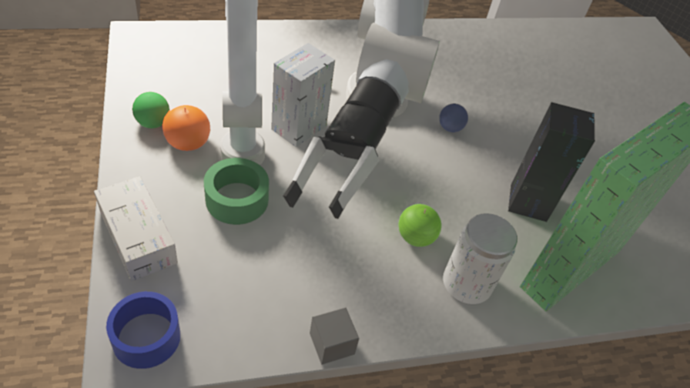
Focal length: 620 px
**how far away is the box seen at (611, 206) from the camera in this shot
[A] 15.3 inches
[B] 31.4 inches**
B

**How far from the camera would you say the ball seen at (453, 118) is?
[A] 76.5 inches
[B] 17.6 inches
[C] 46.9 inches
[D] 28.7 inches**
C

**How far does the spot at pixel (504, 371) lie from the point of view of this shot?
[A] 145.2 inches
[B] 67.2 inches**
B

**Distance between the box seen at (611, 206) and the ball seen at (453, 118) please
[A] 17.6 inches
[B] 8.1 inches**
A

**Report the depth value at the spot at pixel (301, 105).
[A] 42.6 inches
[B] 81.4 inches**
A

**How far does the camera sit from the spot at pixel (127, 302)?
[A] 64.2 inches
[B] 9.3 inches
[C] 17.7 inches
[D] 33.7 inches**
D

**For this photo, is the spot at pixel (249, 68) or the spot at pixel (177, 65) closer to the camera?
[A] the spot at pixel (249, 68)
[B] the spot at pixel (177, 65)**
A

